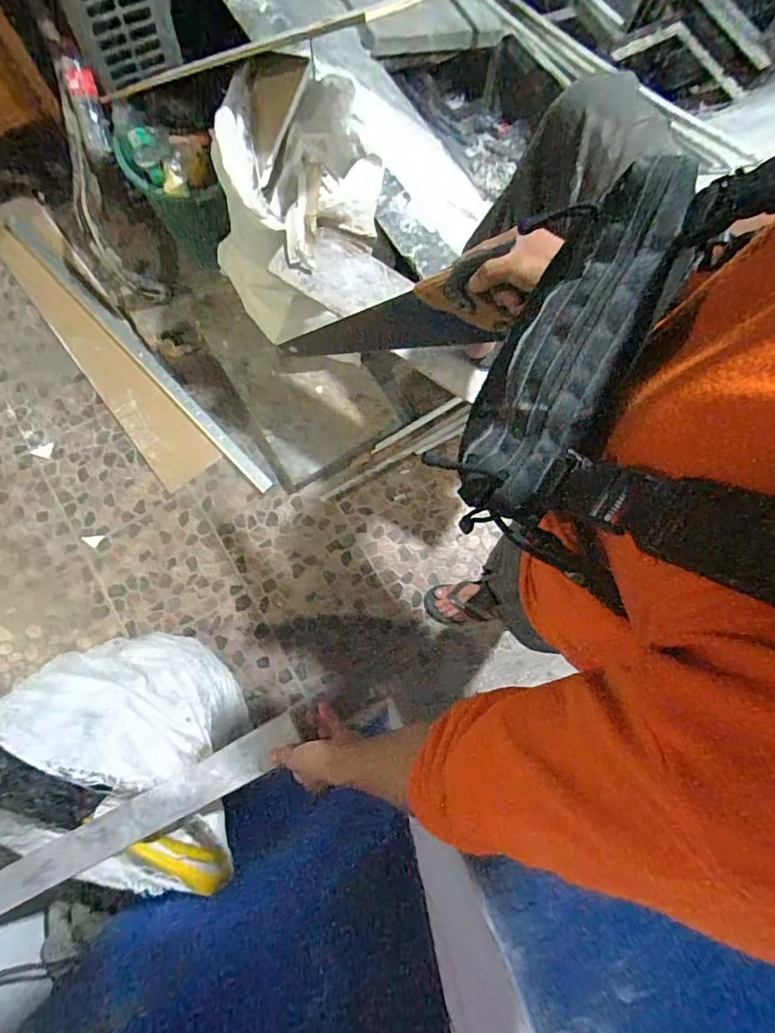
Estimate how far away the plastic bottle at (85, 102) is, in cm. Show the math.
Opposite edges: (66, 54), (103, 160)
Actual size ≈ 28.6 cm
Apparent size = √((103 − 66)² + (160 − 54)²) = 112 px
Focal length ≈ 500 px
Depth = focal length × actual size ÷ apparent size = 500 × 28.6 ÷ 112 = 127.7 cm
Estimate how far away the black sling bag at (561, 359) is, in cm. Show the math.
Opposite edges: (665, 155), (492, 516)
Actual size ≈ 26.1 cm
Apparent size = √((665 − 492)² + (516 − 155)²) = 400 px
Depth = focal length × actual size ÷ apparent size = 500 × 26.1 ÷ 400 = 32.6 cm
